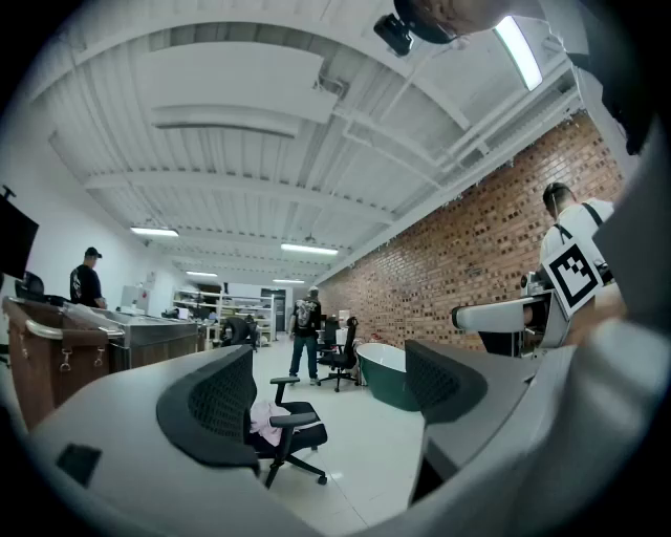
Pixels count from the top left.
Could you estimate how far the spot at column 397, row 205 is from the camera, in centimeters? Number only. 255.6
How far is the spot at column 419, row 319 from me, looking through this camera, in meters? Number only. 2.020
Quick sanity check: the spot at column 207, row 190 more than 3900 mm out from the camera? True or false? false
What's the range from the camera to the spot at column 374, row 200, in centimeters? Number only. 246.2
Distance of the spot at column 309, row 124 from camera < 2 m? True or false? true
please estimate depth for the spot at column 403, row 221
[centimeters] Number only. 249.9
